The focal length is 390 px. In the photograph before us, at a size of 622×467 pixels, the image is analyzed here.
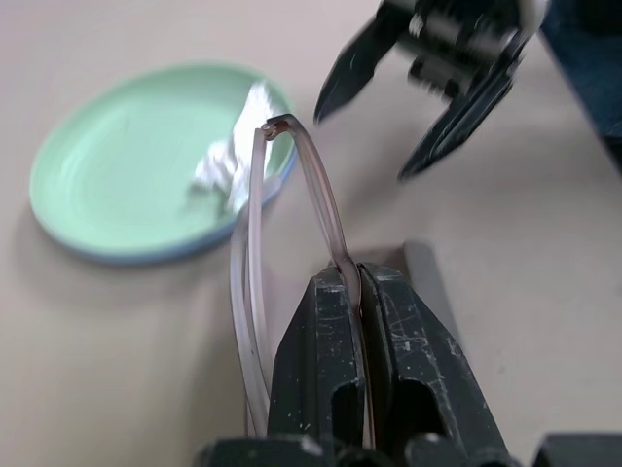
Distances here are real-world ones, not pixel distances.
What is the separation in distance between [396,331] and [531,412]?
0.14 metres

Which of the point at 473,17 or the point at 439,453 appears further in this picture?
the point at 473,17

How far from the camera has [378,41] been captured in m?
0.23

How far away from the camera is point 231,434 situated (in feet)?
0.59

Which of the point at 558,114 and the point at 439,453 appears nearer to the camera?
the point at 439,453

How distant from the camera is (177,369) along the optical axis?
0.658 feet

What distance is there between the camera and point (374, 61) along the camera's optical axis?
226 mm

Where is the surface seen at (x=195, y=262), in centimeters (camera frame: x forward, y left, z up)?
(23.6, 7.1, -1.8)

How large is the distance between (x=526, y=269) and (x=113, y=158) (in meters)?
0.29

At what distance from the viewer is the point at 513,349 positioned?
0.592 ft

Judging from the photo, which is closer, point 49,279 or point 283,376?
point 283,376

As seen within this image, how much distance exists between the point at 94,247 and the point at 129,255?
27 mm

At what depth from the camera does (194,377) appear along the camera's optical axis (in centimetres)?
19.7

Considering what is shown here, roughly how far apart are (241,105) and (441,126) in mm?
181

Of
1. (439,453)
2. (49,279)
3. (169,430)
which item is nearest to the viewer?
(439,453)

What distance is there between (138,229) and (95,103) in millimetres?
147

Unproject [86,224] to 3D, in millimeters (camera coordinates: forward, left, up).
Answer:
(255, 151, 6)

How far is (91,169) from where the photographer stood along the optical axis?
291 mm

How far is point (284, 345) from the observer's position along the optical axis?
0.226 feet

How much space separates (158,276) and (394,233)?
144 mm

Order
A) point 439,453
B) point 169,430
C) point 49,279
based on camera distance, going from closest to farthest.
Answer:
point 439,453
point 169,430
point 49,279

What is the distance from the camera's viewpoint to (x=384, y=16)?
0.732 feet

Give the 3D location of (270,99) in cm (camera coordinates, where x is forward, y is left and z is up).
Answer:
(29.7, 3.2, 10.3)
